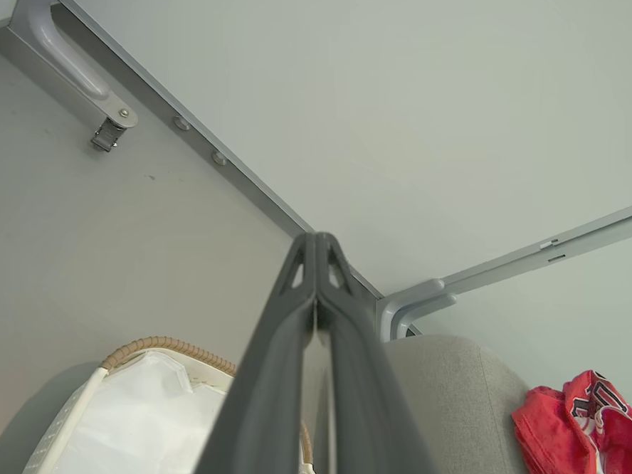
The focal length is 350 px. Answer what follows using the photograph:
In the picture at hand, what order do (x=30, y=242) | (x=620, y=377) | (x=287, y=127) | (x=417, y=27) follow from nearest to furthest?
1. (x=30, y=242)
2. (x=417, y=27)
3. (x=287, y=127)
4. (x=620, y=377)

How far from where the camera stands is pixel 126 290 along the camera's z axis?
51.3cm

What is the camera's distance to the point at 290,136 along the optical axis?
2.207 feet

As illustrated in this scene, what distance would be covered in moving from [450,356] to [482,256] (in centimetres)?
28.3

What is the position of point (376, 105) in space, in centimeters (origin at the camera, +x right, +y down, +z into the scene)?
(10.6, -23.2, 61.8)

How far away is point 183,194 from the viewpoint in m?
0.691

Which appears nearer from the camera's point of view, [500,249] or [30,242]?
[30,242]

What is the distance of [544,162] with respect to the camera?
641mm

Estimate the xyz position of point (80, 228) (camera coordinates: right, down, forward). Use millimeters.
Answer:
(-354, -13, 503)

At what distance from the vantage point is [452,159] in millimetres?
661

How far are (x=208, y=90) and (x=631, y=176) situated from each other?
794mm

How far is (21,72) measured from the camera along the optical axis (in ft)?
1.751

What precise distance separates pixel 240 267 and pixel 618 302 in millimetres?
903

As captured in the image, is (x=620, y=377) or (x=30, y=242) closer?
(x=30, y=242)

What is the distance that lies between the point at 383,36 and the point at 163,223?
1.597 ft

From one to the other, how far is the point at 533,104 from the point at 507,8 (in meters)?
0.159

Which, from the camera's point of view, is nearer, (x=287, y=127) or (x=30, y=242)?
(x=30, y=242)

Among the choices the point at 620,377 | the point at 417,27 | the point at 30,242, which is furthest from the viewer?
the point at 620,377

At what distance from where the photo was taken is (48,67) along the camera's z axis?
1.725ft

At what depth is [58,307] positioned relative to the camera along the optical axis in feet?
1.415

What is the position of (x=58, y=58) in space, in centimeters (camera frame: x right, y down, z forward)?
(-38.2, -26.5, 49.0)

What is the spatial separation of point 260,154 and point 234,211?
15.4cm

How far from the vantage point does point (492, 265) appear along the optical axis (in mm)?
805
